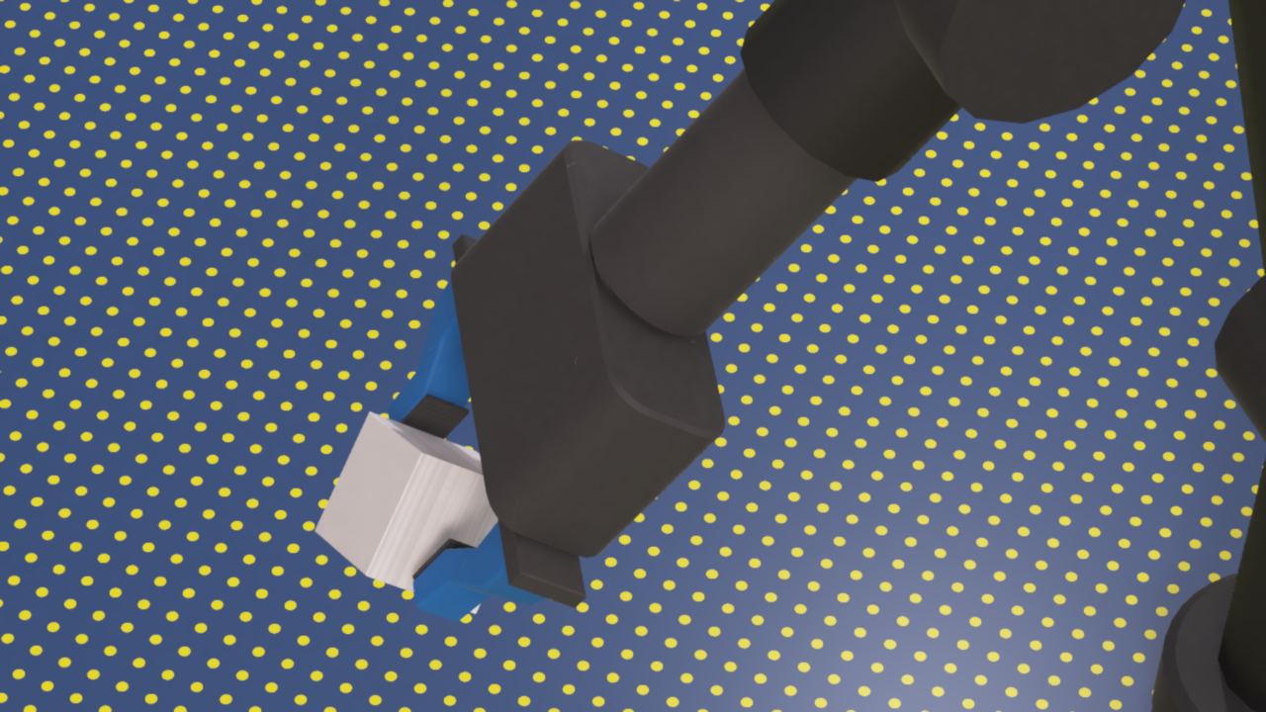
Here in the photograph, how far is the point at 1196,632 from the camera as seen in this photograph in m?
1.366

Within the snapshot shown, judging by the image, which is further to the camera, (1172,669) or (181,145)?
(181,145)

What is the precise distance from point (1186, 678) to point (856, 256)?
252 millimetres

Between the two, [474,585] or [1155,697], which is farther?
[1155,697]

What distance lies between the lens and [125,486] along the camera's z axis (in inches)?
56.63

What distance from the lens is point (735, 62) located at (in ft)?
5.236

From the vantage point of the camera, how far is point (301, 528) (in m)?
1.428

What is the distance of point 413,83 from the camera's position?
158.2 centimetres

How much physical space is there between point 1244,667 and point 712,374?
1.199 ft

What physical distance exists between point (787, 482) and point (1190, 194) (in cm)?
22.3

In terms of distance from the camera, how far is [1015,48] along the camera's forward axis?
94.8 centimetres

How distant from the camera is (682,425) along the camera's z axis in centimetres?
101.6

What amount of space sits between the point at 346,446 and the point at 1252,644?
0.345 metres

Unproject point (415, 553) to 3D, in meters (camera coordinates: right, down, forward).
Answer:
(-0.060, 0.054, 1.084)

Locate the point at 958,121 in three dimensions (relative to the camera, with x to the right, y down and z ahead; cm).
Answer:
(13.0, -9.4, 157.8)

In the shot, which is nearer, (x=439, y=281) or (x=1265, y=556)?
(x=1265, y=556)

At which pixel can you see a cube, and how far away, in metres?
(405, 500), 1.077 metres

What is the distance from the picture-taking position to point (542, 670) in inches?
54.70
